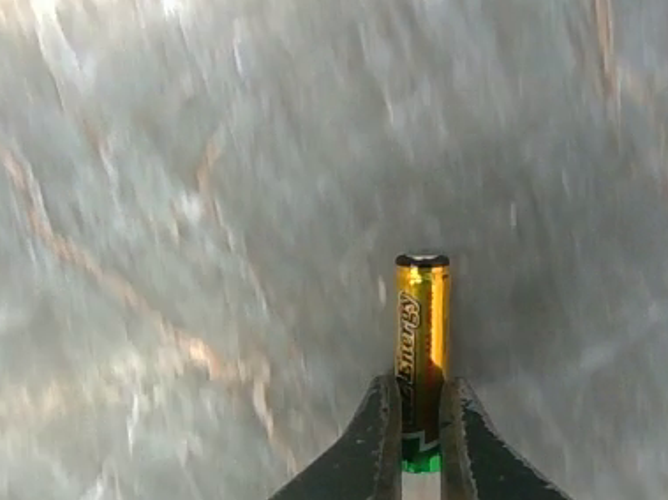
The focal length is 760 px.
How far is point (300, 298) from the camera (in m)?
0.147
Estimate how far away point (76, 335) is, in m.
0.143
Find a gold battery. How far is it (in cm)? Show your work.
Location: (422, 272)
Opposite edges: (422, 256), (422, 470)
Span in the image = 470 - 256 = 214 px
Real span ≈ 4.2 cm
Depth = focal length * real span / span in the image = 760 * 4.2 / 214 = 14.9 cm
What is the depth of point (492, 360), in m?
0.156
